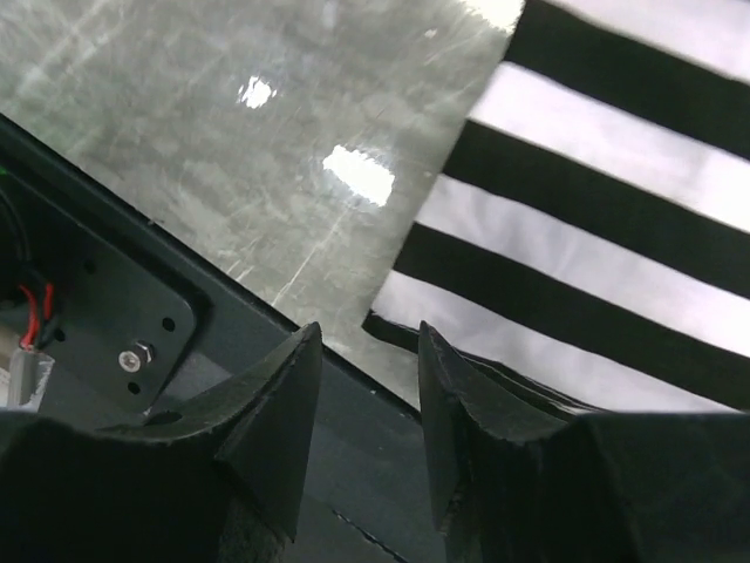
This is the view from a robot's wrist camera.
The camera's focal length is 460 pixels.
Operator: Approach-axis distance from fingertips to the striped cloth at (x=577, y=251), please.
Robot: 29 millimeters
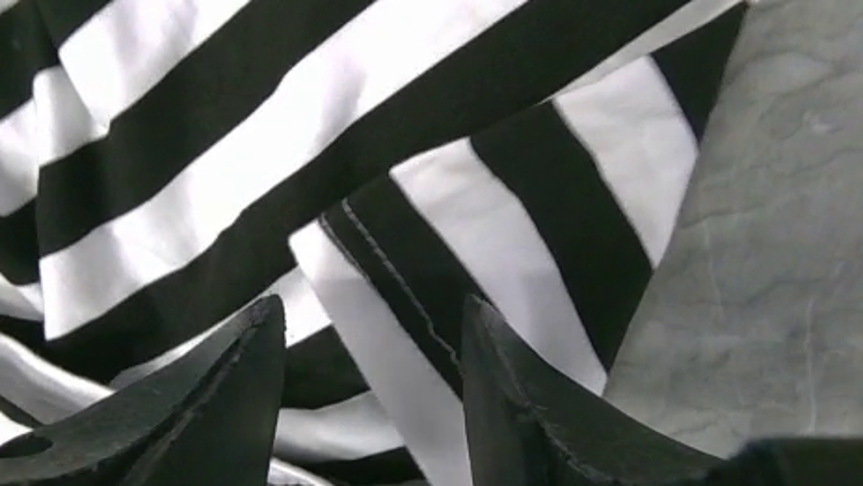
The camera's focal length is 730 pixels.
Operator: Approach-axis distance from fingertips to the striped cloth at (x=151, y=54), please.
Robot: 57 millimeters
